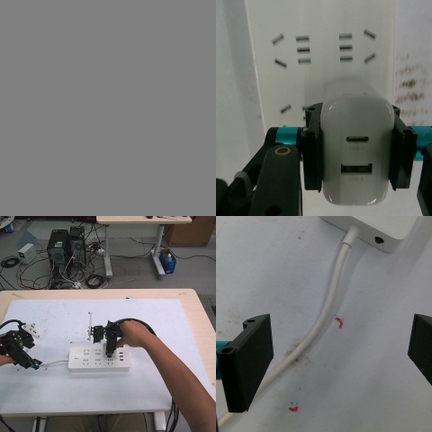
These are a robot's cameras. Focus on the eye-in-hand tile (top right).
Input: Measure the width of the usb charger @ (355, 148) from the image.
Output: 28 mm
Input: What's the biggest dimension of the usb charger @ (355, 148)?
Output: 70 mm
